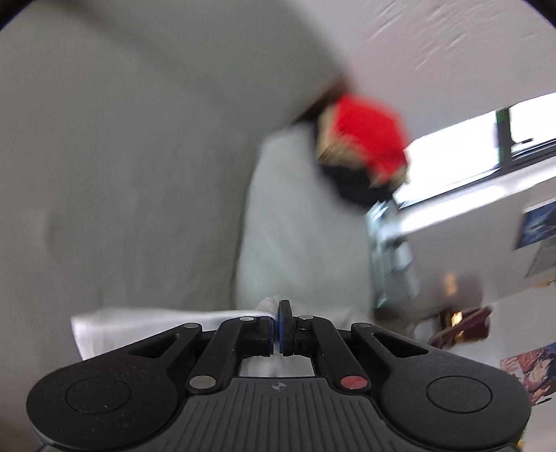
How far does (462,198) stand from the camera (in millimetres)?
1020

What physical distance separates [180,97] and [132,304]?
0.330m

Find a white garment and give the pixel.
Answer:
(139, 323)

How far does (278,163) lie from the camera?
0.487 meters

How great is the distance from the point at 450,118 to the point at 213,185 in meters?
0.733

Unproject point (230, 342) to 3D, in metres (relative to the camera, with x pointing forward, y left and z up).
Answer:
(0.083, 0.017, -0.033)

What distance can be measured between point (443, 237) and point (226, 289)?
1.263 metres

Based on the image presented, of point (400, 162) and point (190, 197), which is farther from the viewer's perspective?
point (400, 162)

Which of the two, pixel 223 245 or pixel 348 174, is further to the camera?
pixel 348 174

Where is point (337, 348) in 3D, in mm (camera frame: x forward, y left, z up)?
(79, -18, -34)

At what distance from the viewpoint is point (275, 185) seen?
18.03 inches

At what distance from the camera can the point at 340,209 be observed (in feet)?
1.678

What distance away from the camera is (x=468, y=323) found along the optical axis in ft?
5.316

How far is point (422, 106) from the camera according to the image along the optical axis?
59.5 centimetres

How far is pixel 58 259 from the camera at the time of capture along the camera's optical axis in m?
0.163

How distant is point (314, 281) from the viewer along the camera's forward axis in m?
0.402

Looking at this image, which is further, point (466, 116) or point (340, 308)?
point (466, 116)

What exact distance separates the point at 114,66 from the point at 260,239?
0.363 meters
